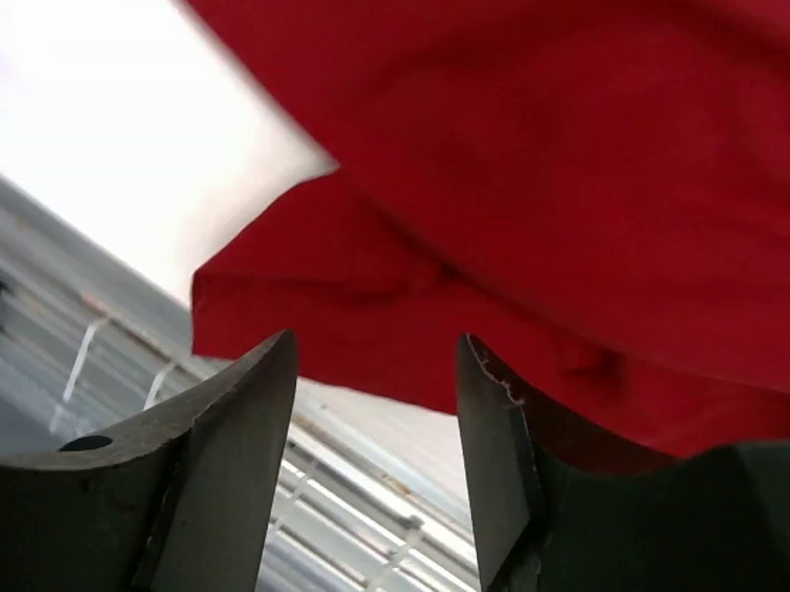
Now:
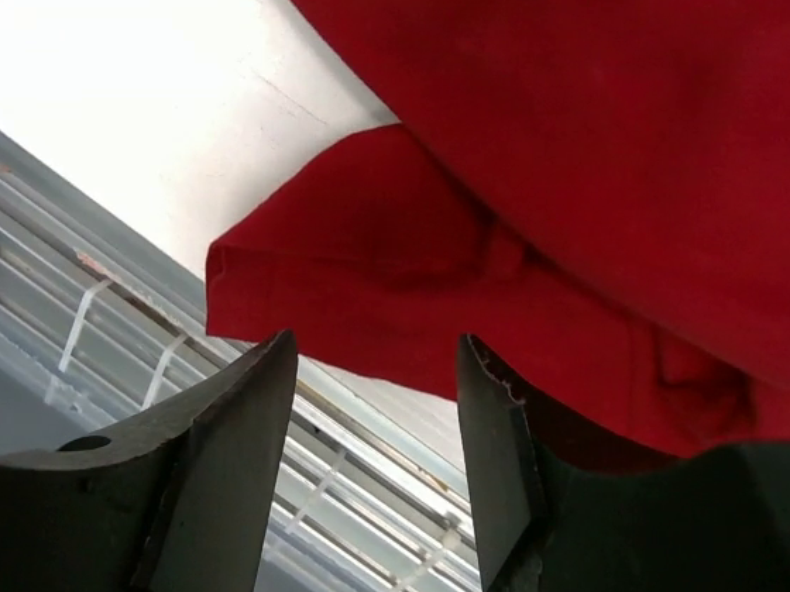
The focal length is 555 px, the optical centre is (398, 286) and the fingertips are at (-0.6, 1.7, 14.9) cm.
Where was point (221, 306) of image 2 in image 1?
[204, 327]
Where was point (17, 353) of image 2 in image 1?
[27, 386]
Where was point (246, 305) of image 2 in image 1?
[225, 325]
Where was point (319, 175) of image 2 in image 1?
[275, 214]
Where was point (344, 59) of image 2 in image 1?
[298, 120]
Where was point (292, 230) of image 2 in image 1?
[258, 259]
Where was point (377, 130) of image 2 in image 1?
[320, 178]
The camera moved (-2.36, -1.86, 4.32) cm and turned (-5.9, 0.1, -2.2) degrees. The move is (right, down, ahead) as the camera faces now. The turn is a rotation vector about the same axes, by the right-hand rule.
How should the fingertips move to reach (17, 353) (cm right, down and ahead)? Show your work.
Same point in image 1: (27, 386)
Lens distortion: small
Corrected for the turn = (27, 386) rotated by (5.9, -0.1, 2.2) degrees = (28, 314)
Shift in y = 314 - 353 = -39 px
Pixels from centre = 314 - 286 = 28 px
Depth = (focal length × move down - pixels from centre × move ahead) / shift = (555 × (-1.86) - 28 × 4.32) / (-39) = (-1032.3 - 120.96) / (-39) = -1153.26 / (-39) = 29.6 cm
Right of the camera ≈ -20.7 cm
Down from the camera ≈ 3.6 cm
Offset = (right, down, depth) - fingertips = (-20.7, 3.6, 29.6) - (-0.6, 1.7, 14.9) = (-20.1, 1.9, 14.7) cm
If I closed now, would that point be between the fingertips? no
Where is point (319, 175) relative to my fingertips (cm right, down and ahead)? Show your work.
Same point in image 1: (275, 214)
Lens distortion: small
Corrected for the turn = (275, 214) rotated by (5.9, -0.1, 2.2) degrees = (276, 150)
Shift in x = 276 - 319 = -43 px
Pixels from centre = 276 - 398 = -122 px
Depth = (focal length × move right - pixels from centre × move ahead) / shift = (555 × (-2.36) - (-122) × 4.32) / (-43) = (-1309.8 - (-527.04)) / (-43) = -782.76 / (-43) = 18.2 cm
Right of the camera = (x - centre x) × depth / focal length = (319 - 398) × 18.2 / 555 = -2.6 cm
Down from the camera = (y - centre y) × depth / focal length = (175 - 286) × 18.2 / 555 = -3.6 cm
Offset = (right, down, depth) - fingertips = (-2.6, -3.6, 18.2) - (-0.6, 1.7, 14.9) = (-2.0, -5.3, 3.3) cm
If I closed now, would that point be between the fingertips? no
